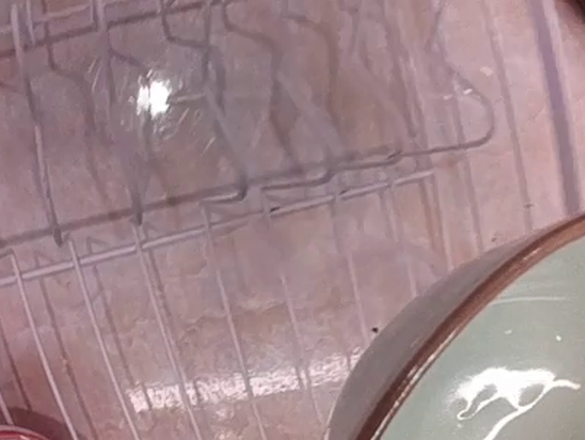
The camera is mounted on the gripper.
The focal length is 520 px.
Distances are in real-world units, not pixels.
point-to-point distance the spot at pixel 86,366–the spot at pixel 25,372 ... 0.04 m
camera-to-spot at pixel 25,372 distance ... 0.24 m
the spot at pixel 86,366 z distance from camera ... 0.24 m
